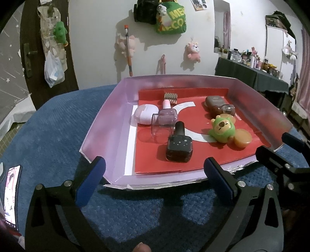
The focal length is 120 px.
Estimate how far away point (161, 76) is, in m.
0.267
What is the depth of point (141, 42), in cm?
107.4
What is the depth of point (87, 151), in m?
0.099
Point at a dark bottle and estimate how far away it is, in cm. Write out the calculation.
Position in the image: (179, 145)
Endpoints: (168, 139), (192, 143)
Span in pixels = sqrt((192 - 168)^2 + (143 - 139)^2) = 24 px
Physical span: about 3.3 cm
Distance from the camera = focal length * physical span / span in pixels = 120 * 3.3 / 24 = 16.5 cm
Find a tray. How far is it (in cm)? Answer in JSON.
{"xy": [101, 124], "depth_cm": 13.9}
